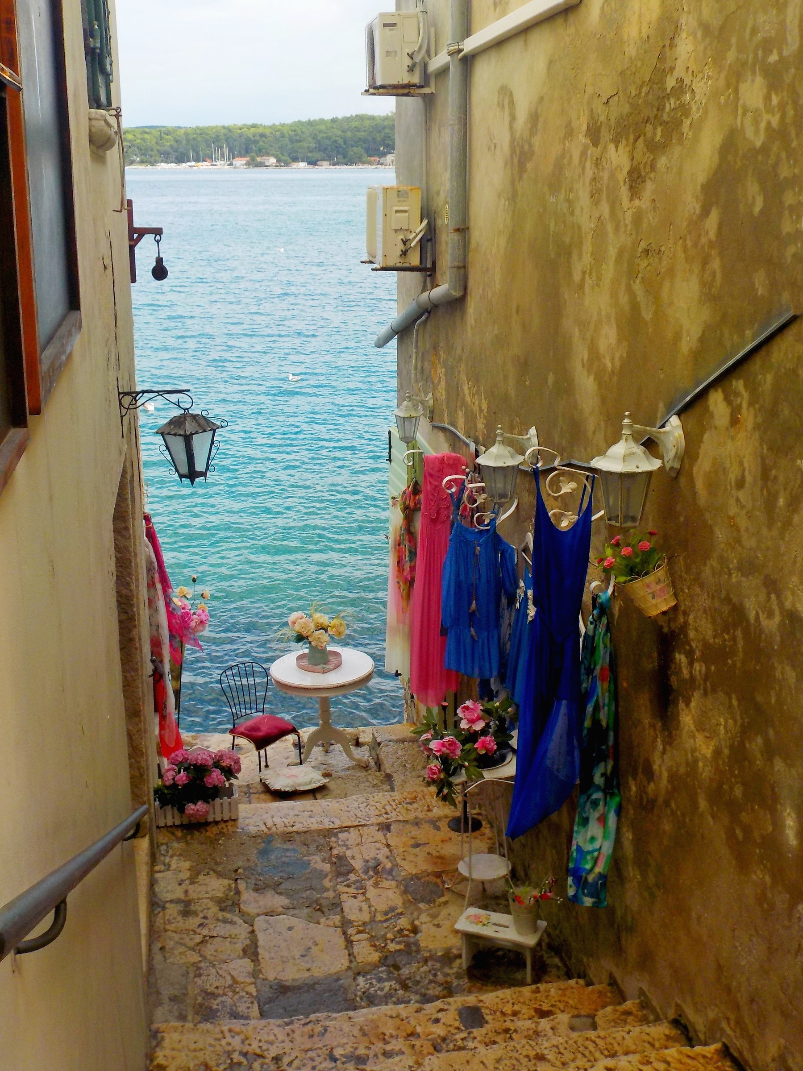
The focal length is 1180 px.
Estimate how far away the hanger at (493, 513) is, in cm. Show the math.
Opposite edges: (474, 522), (518, 502)
Actual size ~ 25.4 cm
Apparent size = sqrt((518 - 474)**2 + (522 - 502)**2) = 48 px
Distance = focal length * actual size / apparent size = 1180 * 25.4 / 48 = 624.4 cm
